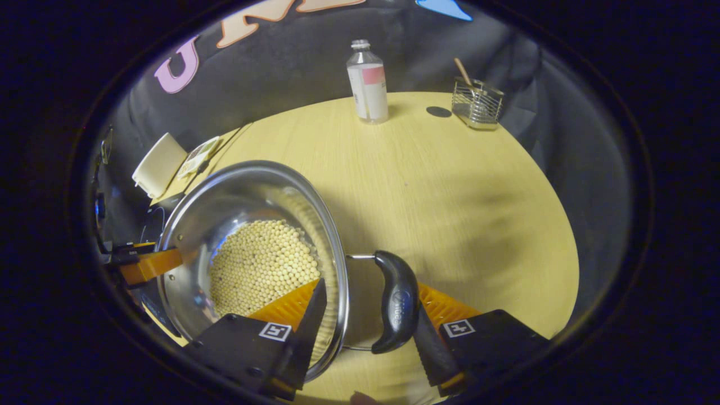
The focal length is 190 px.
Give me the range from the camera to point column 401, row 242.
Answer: About 18.1 centimetres from the camera.
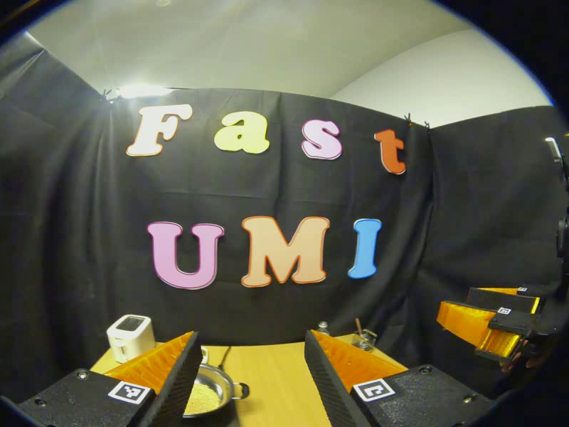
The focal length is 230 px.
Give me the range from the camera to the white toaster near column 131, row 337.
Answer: About 49.7 centimetres from the camera.
